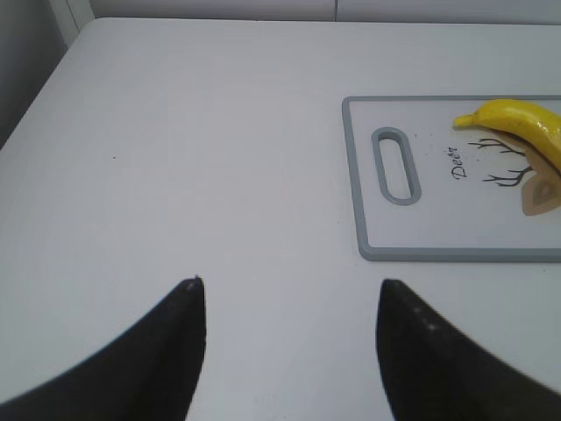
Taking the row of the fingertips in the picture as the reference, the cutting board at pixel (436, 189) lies above it.
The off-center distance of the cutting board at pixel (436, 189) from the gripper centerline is 151mm to the right.
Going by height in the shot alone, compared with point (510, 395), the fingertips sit higher.
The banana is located 437mm from the end effector's fingertips.
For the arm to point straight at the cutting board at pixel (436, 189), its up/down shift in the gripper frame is 71mm down.
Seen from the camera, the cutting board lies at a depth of 434mm.
